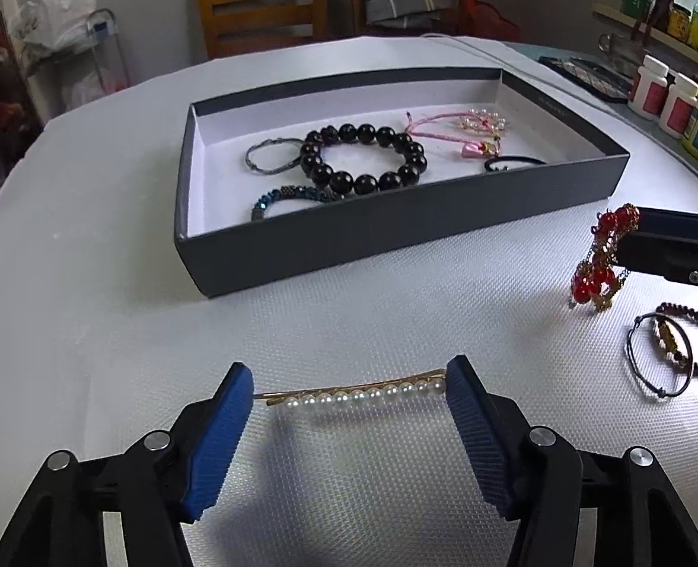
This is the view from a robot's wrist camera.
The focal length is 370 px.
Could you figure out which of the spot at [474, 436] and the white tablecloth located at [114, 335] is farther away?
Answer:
white tablecloth located at [114, 335]
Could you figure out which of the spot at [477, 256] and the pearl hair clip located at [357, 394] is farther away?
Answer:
spot at [477, 256]
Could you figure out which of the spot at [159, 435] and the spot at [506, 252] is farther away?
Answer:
spot at [506, 252]
